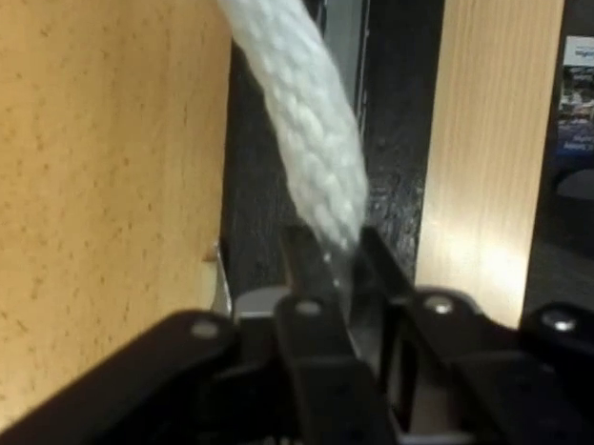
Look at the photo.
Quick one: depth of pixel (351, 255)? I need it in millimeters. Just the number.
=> 155
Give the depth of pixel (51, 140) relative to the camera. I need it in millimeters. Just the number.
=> 252
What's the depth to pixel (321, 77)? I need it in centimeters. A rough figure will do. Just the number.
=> 15
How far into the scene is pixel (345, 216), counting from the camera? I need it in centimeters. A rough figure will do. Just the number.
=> 15
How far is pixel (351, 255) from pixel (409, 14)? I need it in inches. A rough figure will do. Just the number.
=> 4
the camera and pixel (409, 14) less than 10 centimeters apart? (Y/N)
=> N
